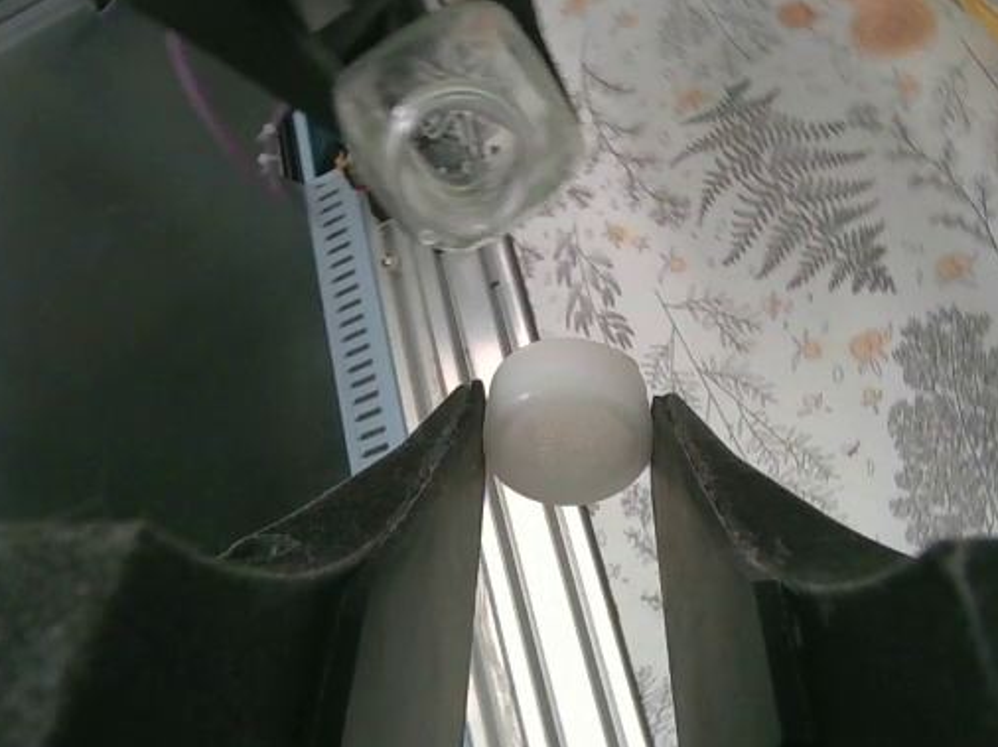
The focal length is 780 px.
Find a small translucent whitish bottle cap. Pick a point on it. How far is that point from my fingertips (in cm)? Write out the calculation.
Where the fingertips would meet: at (570, 408), depth ≈ 14.9 cm
Small translucent whitish bottle cap: at (569, 408), depth ≈ 13.7 cm
Ahead = object depth − fingertip depth = 13.7 − 14.9 = -1.2 cm
Right of the fingertips ≈ 0.0 cm
Down from the fingertips ≈ -0.1 cm
Straight-line distance = √(ahead² + right² + down²) = √((-1.2)² + 0.0² + (-0.1)²) = 1.2 cm
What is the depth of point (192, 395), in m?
0.519
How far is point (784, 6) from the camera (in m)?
0.473
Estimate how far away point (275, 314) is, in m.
0.520
